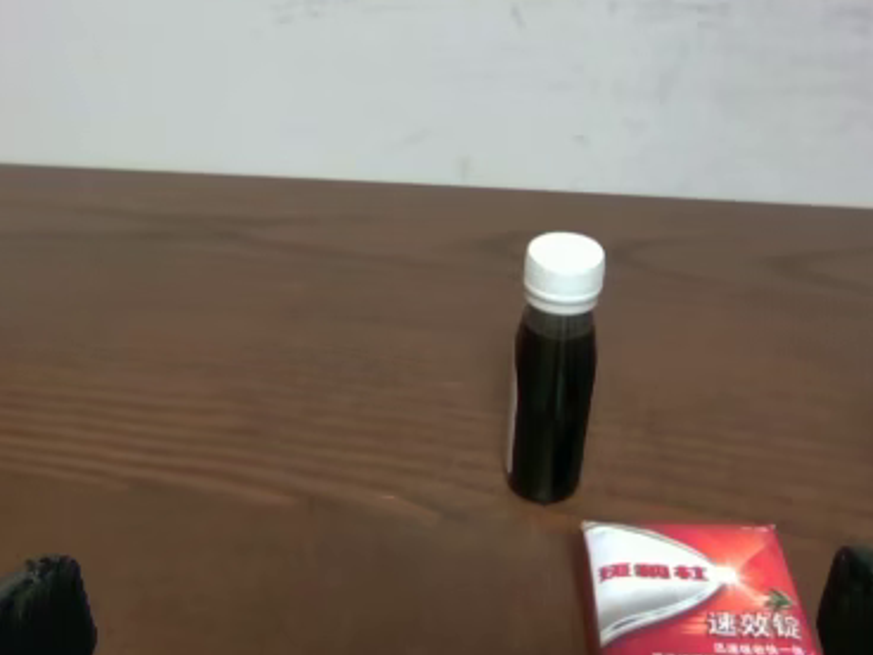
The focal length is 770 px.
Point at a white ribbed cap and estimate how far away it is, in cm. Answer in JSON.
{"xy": [565, 257], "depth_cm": 28.8}
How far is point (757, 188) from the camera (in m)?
0.60
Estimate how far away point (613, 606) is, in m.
0.25
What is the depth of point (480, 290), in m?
0.49
